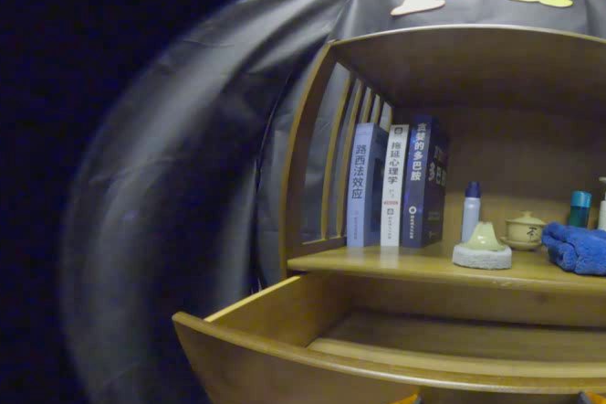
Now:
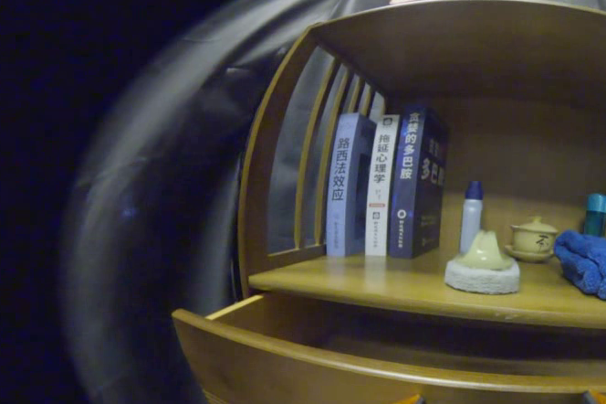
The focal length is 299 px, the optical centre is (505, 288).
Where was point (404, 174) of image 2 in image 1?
[414, 176]
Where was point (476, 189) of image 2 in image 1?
[475, 189]
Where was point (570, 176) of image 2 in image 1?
[557, 176]
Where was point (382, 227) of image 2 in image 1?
[396, 221]
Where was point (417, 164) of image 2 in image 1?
[425, 167]
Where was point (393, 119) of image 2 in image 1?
[403, 128]
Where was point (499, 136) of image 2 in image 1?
[494, 142]
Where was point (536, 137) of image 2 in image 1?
[526, 142]
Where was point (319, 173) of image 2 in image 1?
[341, 175]
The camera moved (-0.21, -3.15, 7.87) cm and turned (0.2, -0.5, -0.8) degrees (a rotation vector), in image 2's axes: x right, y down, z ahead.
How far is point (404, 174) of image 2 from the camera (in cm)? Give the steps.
In image 1: (414, 176)
Lens distortion: too large to triangulate
Depth: about 39.1 cm
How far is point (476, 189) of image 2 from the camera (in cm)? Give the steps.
In image 1: (475, 189)
Lens distortion: too large to triangulate
Depth: about 47.2 cm
